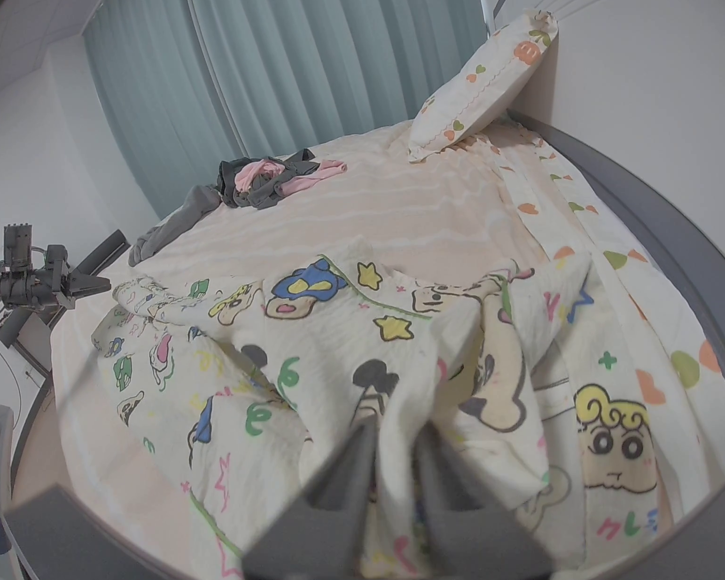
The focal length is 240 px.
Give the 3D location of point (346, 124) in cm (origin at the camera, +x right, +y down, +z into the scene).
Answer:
(-12.0, -101.9, 134.3)

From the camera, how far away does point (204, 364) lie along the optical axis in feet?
0.45

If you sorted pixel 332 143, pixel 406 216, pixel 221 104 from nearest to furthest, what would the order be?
1. pixel 406 216
2. pixel 332 143
3. pixel 221 104

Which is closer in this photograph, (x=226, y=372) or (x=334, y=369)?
(x=334, y=369)

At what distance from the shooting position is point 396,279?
160 mm

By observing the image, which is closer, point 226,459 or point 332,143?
point 226,459

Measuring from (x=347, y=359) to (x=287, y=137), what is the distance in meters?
1.79

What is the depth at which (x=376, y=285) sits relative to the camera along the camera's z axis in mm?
150

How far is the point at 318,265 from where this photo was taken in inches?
5.89

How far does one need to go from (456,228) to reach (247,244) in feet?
0.93

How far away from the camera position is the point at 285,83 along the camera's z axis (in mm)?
1211

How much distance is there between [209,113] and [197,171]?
20.89 inches

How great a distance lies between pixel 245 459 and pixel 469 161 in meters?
0.45

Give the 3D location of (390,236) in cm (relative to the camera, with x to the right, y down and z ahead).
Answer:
(2.8, -5.4, 24.3)

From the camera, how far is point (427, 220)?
24.9 cm

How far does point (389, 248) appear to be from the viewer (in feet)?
0.75

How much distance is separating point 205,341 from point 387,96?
1560mm

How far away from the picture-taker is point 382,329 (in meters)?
0.12

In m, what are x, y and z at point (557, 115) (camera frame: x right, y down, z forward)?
(0.372, -0.347, 0.321)

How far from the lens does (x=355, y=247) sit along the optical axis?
162mm

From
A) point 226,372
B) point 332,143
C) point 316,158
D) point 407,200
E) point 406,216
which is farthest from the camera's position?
point 332,143

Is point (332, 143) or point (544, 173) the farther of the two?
point (332, 143)

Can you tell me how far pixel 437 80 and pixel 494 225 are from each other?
1.48 m
